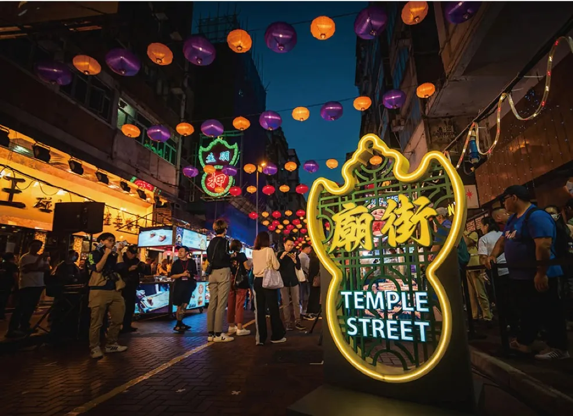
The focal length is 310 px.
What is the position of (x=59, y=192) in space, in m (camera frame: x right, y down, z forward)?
(-8.14, -0.57, 11.15)

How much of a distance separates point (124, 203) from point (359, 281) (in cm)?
1410

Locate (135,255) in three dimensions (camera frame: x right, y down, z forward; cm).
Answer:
(-368, 115, 756)

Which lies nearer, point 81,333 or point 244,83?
point 81,333

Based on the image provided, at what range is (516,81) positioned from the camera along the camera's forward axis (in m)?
5.33

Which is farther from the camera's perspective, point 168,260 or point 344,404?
point 168,260

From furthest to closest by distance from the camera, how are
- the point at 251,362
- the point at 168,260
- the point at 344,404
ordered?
the point at 168,260 → the point at 251,362 → the point at 344,404

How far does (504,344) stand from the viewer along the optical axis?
12.8ft

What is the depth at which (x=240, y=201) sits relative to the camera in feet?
75.5

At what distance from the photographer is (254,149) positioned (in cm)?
2941

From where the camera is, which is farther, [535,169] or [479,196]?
[479,196]

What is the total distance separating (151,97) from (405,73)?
12.8 metres

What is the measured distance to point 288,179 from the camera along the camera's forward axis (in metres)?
54.5

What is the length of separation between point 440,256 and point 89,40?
14.3 meters

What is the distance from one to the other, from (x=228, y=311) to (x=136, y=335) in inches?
78.8

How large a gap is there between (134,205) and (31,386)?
12.6 meters

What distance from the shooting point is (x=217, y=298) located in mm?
6012

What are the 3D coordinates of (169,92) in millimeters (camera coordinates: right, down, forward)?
(-6866, -6764, 18219)

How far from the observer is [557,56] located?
725cm

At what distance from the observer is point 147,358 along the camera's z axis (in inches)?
187

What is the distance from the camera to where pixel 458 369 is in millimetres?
2514

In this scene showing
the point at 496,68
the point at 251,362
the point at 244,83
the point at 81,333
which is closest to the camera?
the point at 251,362

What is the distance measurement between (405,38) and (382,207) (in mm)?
14510
